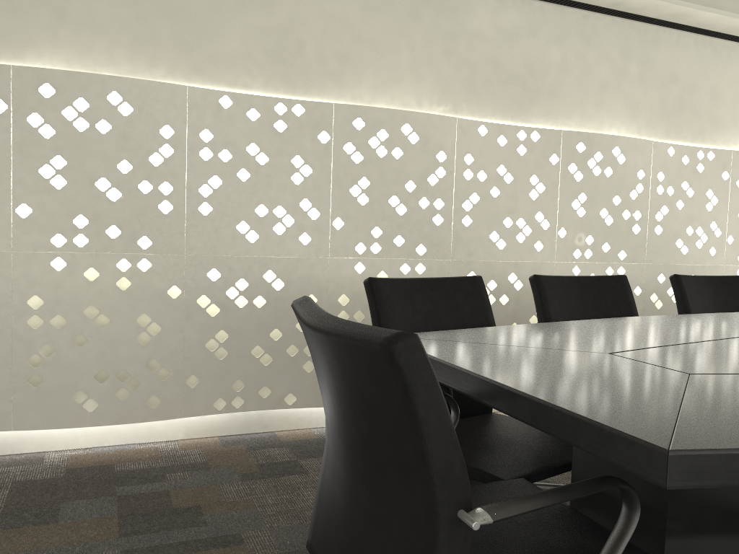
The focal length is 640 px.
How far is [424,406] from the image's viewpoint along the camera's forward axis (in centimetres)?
72

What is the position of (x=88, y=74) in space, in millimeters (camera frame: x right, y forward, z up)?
(-1014, 2309, 730)

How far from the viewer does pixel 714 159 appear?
3.57m

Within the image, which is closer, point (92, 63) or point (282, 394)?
point (92, 63)

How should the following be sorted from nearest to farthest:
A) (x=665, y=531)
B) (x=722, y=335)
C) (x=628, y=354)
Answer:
1. (x=665, y=531)
2. (x=628, y=354)
3. (x=722, y=335)

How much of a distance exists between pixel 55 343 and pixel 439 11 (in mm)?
2145

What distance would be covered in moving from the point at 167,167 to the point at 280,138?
0.47 m

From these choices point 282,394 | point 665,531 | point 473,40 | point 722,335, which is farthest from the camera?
point 473,40

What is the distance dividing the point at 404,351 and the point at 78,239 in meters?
2.06

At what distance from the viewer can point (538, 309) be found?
1.98 m

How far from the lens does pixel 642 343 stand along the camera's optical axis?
1.33 meters

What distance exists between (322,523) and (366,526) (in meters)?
0.21

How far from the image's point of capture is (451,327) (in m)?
1.74

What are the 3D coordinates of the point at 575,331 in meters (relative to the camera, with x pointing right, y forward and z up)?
(0.48, 1.48, -0.13)

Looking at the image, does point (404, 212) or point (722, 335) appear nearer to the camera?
point (722, 335)

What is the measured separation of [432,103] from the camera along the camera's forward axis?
2.94 metres

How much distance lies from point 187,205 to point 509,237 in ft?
4.91

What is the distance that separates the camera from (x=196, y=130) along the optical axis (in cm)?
249

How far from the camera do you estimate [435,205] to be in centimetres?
298

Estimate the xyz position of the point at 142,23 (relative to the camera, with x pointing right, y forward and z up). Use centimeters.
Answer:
(-87, 244, 97)

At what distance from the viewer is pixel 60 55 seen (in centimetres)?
234

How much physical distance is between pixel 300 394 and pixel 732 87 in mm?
2997

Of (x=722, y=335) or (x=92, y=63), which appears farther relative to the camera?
(x=92, y=63)
